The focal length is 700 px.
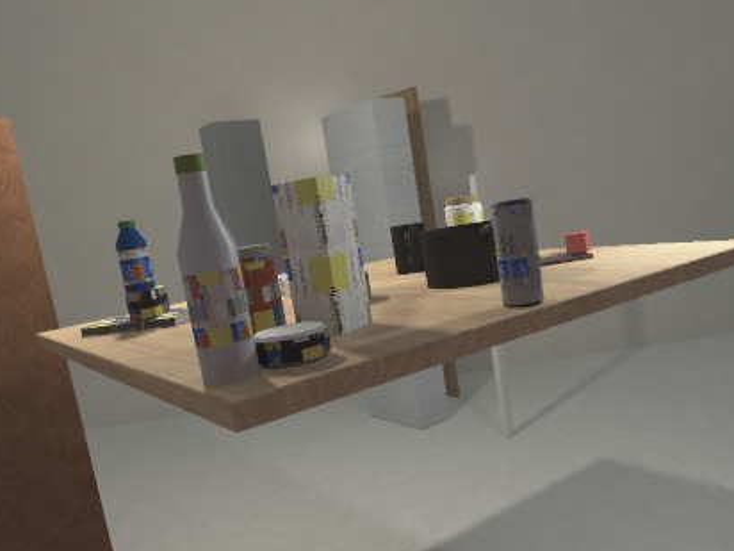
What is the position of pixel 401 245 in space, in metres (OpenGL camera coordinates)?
(0.074, 0.063, -1.490)

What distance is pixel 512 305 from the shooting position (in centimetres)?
88.1

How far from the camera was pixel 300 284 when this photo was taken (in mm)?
911

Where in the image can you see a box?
[323,252]

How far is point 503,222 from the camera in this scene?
2.851 feet

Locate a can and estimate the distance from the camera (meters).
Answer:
[293,345], 0.737 meters

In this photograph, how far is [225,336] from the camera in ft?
2.312

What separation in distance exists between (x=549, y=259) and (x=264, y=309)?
0.597m

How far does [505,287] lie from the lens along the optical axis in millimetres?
885

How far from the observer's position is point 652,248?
1.263 m

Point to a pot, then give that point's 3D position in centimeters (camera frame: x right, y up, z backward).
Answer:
(460, 255), at (15.3, 3.1, -113.8)

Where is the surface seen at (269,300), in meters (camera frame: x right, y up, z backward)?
(-0.128, -0.034, -0.925)

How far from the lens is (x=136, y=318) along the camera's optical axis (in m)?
1.289

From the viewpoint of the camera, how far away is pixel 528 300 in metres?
0.872

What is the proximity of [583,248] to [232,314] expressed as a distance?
2.898 ft

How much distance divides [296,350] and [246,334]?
56 mm

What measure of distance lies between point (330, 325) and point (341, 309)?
26 mm
